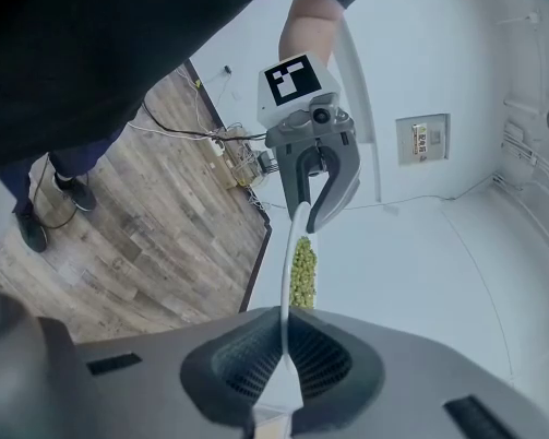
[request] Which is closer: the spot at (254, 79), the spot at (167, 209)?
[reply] spot at (167, 209)
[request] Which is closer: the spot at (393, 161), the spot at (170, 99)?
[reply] spot at (170, 99)
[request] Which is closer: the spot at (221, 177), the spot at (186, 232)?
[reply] spot at (186, 232)
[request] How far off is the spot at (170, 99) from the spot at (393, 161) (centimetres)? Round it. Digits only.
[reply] 210
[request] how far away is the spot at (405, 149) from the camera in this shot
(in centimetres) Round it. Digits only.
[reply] 122
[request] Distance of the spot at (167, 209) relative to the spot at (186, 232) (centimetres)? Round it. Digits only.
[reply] 22
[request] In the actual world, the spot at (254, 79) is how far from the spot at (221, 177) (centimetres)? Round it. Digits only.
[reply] 101
